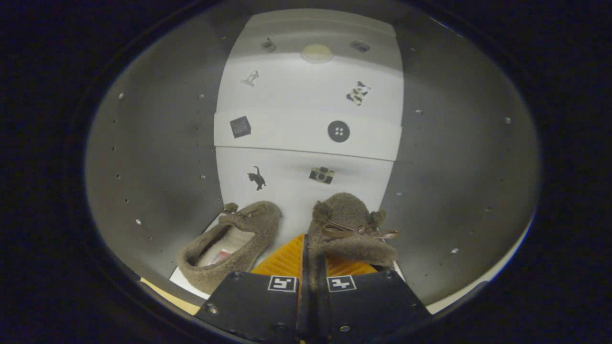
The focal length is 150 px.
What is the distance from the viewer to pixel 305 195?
0.281 metres

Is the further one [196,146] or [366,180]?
[366,180]

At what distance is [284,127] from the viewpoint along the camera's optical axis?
0.772 ft

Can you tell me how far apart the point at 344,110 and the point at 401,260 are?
30.4cm

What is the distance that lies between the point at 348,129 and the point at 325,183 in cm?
11.3

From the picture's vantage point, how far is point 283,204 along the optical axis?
0.290m

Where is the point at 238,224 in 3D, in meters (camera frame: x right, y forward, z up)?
(-0.087, 0.162, -0.071)

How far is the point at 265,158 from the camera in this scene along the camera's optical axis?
25.7 centimetres

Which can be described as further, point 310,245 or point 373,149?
point 373,149

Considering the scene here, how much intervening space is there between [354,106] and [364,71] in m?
0.082

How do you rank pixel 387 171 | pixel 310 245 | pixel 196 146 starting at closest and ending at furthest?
pixel 310 245
pixel 196 146
pixel 387 171

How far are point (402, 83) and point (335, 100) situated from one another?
0.459 feet

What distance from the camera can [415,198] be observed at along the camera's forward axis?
0.194 metres

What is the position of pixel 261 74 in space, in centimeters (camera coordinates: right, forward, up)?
(-8.2, 19.8, 19.2)

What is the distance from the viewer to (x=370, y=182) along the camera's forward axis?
0.269 metres

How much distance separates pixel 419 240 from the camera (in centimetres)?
16.0

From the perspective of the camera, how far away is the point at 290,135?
0.790 feet

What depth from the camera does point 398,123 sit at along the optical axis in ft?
0.737

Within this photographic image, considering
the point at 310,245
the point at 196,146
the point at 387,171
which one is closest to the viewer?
the point at 310,245

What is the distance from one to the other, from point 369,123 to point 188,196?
0.323m

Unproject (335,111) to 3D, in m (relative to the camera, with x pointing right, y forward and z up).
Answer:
(0.039, 0.223, 0.112)

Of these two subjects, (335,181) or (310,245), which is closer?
(310,245)
